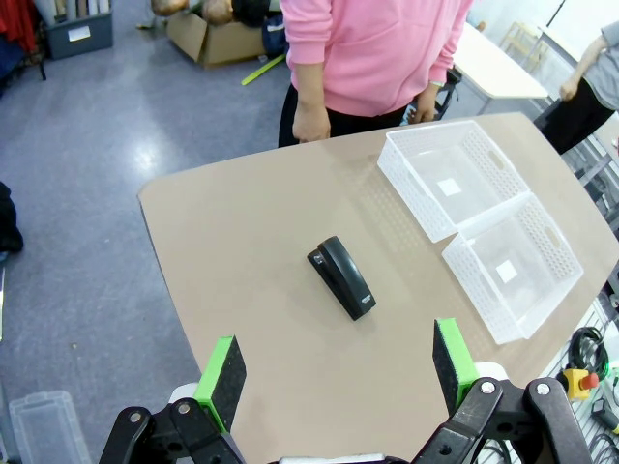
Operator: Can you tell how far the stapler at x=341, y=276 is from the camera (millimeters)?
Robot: 466 mm
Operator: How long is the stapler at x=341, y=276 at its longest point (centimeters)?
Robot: 11.4 cm
